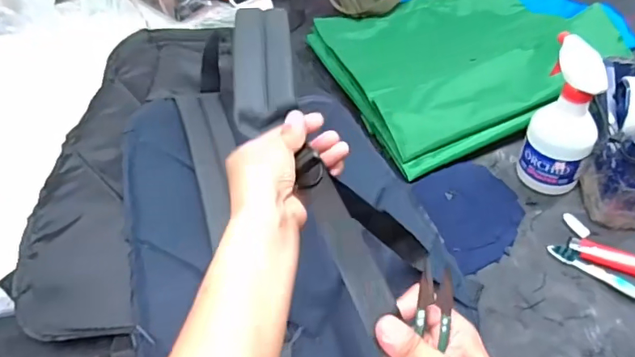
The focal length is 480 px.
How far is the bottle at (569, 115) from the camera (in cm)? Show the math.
Opposite edges: (588, 43), (538, 192)
Real size ≈ 18.9 cm
Size in pixels = √((588 - 538)² + (192 - 43)²) = 157 px
Distance = focal length × real size / size in pixels = 480 × 18.9 / 157 = 57.8 cm
